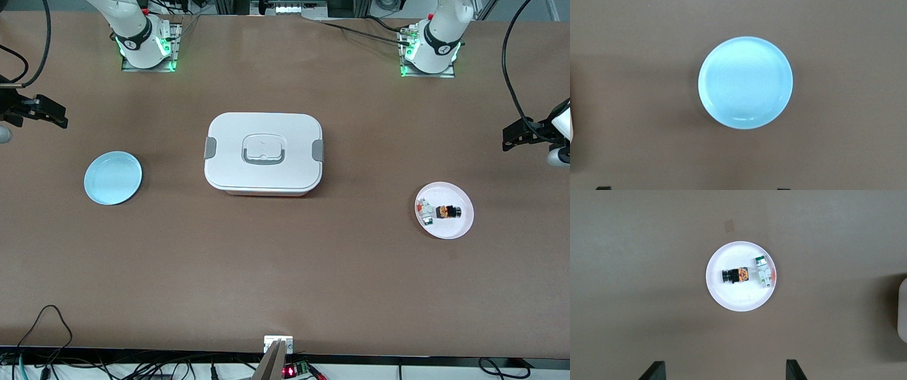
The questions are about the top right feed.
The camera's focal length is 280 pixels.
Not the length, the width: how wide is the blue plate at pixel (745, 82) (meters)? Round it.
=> around 0.19 m
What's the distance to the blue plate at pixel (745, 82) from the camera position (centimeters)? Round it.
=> around 56 cm
